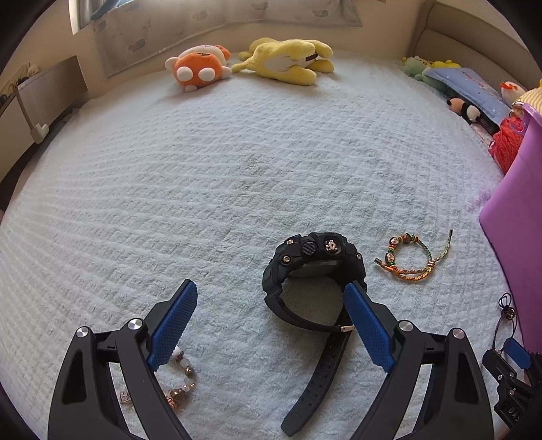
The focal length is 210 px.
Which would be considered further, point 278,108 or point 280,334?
point 278,108

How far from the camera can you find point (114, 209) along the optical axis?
7.09 inches

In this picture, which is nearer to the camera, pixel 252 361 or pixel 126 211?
pixel 252 361

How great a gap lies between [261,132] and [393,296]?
0.232 meters

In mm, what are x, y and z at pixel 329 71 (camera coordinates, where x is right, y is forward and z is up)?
(155, 427, 414)

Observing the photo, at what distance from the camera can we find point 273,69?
34.0 cm

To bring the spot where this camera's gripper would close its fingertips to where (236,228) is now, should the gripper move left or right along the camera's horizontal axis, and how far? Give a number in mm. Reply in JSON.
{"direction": "left", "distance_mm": 28}

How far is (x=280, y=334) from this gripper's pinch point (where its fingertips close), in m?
0.038

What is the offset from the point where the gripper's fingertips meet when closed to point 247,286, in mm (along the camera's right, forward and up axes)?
(-17, 14, -8)

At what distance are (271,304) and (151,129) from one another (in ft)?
1.043

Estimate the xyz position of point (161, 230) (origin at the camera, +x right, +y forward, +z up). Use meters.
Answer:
(-0.097, 0.167, -0.004)

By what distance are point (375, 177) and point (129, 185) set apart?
0.918 ft

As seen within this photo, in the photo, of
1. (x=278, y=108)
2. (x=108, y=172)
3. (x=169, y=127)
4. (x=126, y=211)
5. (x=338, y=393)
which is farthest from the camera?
(x=278, y=108)

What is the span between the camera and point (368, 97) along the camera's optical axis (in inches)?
13.53

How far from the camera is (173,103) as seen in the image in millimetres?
318

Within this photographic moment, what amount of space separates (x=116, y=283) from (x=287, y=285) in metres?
0.146

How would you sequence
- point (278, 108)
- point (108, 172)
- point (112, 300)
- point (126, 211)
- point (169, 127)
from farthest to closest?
point (278, 108) > point (169, 127) > point (108, 172) > point (126, 211) > point (112, 300)

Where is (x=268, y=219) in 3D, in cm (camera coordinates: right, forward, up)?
(-0.2, 17.5, 0.6)

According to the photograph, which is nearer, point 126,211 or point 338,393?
point 338,393

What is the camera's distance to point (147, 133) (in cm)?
26.0

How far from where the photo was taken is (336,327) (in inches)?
4.46

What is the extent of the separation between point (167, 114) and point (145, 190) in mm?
186

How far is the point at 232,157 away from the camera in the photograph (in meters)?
0.218

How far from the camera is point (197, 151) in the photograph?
227mm

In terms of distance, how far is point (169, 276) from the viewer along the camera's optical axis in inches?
5.72

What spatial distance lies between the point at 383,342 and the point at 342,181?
16.5cm

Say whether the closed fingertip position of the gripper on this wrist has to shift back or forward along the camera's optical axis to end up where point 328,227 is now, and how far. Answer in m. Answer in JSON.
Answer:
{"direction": "forward", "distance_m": 0.040}
